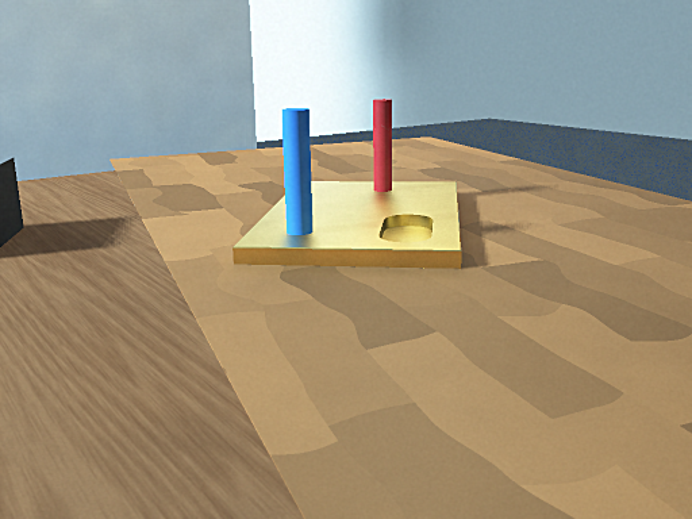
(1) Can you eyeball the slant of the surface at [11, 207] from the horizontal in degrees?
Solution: 90
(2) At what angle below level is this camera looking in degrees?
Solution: 16
